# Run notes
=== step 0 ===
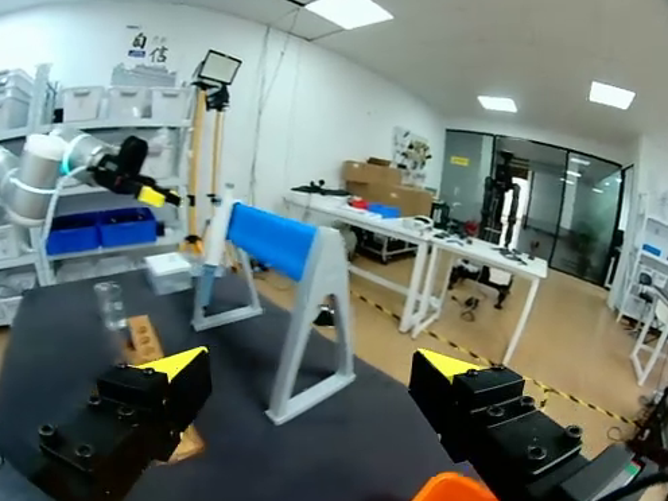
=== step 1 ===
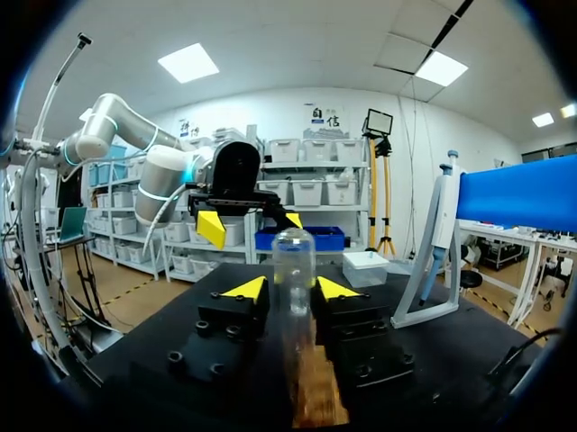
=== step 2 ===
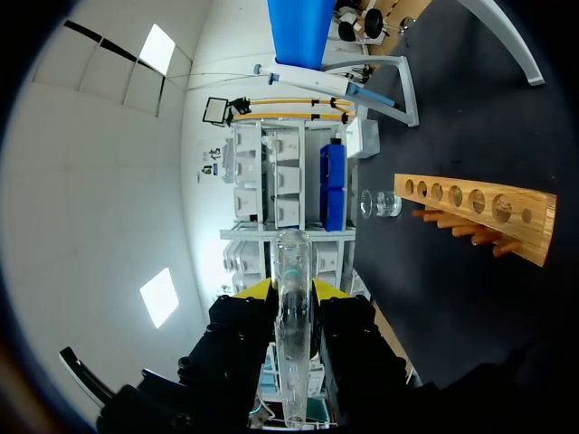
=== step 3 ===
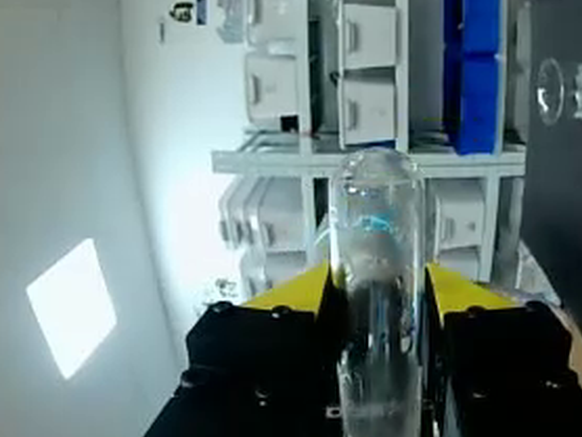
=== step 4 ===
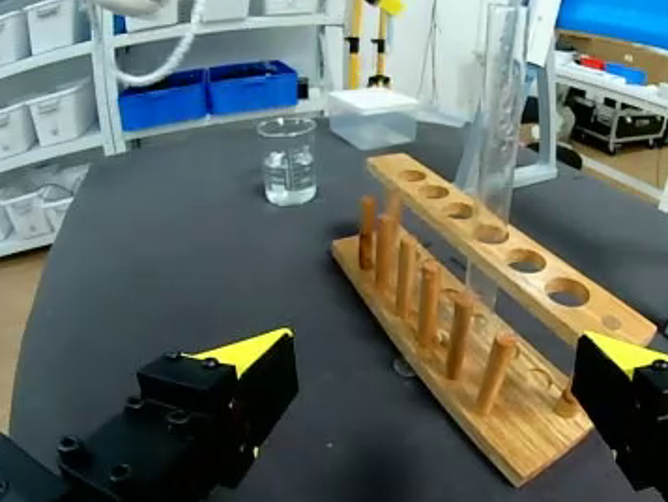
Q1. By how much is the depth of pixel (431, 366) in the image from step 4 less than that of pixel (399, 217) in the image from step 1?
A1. 1.99 m

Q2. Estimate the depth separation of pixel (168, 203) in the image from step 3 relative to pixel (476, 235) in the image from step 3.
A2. around 0.93 m

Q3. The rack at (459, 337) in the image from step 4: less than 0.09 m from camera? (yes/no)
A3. no

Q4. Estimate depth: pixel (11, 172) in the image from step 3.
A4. around 1.79 m

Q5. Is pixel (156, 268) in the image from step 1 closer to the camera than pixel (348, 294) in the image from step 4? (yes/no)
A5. no

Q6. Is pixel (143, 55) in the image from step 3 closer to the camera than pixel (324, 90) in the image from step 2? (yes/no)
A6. no

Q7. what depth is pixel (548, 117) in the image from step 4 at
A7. around 0.41 m

